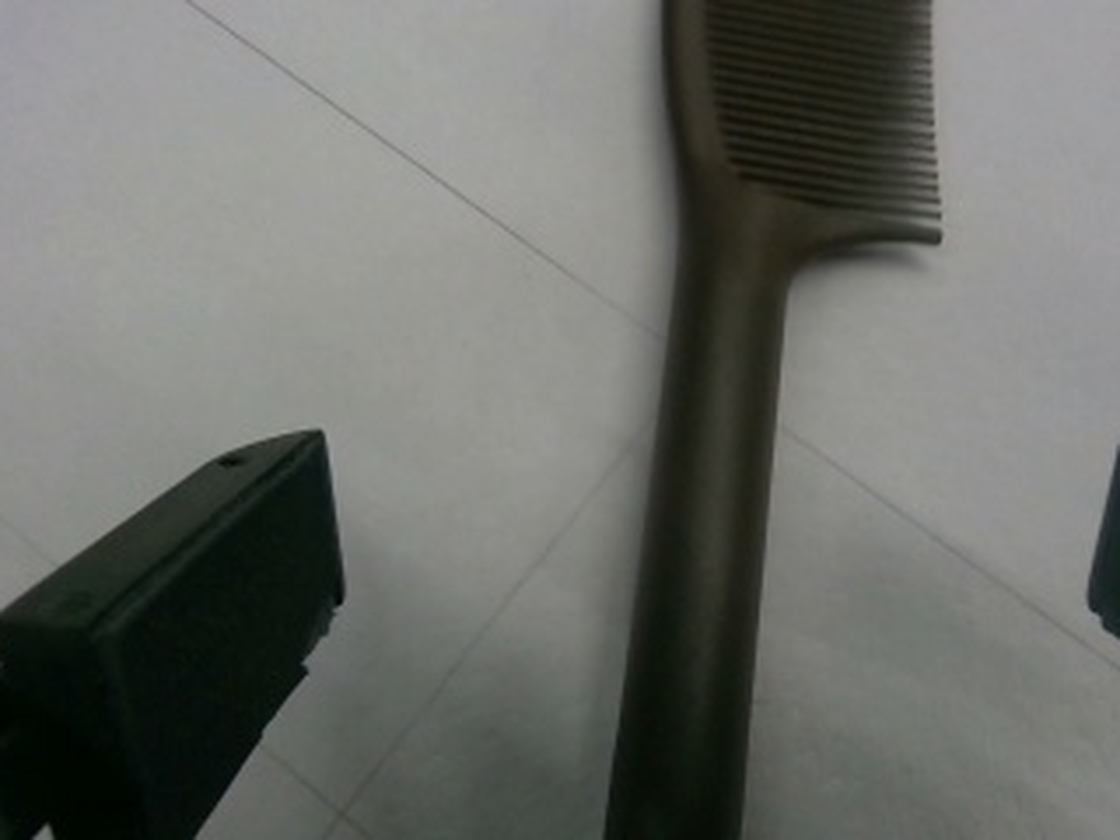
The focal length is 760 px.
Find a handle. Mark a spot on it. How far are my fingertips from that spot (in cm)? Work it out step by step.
Where the fingertips would meet: at (702, 463), depth ~ 11.2 cm
Handle: at (691, 645), depth ~ 11.0 cm
Forward = object depth - fingertip depth = 11.0 - 11.2 = -0.2 cm
Right of the fingertips ~ -0.2 cm
Down from the fingertips ~ 2.6 cm
Total distance = sqrt(forward**2 + right**2 + down**2) = sqrt((-0.2)**2 + (-0.2)**2 + 2.6**2) = 2.6 cm
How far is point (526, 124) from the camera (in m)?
0.142
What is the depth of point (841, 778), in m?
0.120
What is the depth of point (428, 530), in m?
0.128
